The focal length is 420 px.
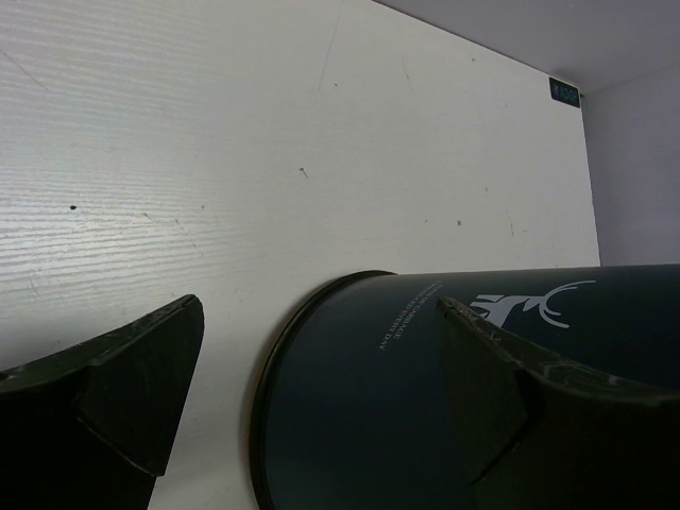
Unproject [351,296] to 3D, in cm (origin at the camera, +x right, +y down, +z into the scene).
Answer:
(1.4, 2.8, 30.6)

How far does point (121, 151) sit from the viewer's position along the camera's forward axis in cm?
24.8

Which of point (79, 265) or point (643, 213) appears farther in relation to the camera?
point (643, 213)

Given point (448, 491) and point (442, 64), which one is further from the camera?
point (442, 64)

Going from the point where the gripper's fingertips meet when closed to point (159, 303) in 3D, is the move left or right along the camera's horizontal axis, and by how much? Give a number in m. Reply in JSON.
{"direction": "left", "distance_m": 0.100}

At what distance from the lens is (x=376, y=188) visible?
1.241 ft

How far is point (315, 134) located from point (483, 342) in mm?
272

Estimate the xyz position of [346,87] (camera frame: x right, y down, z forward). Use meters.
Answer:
(0.013, -0.150, 0.364)

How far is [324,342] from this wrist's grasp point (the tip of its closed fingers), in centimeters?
13.0

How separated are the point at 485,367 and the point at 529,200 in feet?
1.714

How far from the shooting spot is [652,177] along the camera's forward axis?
2.221ft

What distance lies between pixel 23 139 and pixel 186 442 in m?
0.196

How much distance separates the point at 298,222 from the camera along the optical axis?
0.323 meters

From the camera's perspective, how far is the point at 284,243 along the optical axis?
0.314m

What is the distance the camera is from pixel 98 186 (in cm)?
23.9

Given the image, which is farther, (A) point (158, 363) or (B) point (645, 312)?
(B) point (645, 312)

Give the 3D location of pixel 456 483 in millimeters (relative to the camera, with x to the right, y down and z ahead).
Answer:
(53, 96, 177)

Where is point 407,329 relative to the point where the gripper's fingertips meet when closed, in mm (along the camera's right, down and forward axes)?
(48, 23, 87)

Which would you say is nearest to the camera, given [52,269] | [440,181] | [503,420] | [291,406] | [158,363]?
[503,420]

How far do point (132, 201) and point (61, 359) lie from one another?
0.601 feet

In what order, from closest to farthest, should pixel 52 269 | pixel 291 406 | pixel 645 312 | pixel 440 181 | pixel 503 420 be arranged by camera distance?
pixel 503 420 < pixel 645 312 < pixel 52 269 < pixel 291 406 < pixel 440 181

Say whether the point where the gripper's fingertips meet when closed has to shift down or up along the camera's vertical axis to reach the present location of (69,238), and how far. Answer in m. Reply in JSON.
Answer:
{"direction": "up", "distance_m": 0.028}

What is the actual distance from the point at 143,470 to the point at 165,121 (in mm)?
222

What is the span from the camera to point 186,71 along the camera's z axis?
0.904 feet

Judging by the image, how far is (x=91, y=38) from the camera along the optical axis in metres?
0.241

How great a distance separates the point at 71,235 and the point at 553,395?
24.4 cm

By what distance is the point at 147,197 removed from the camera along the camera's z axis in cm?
25.5
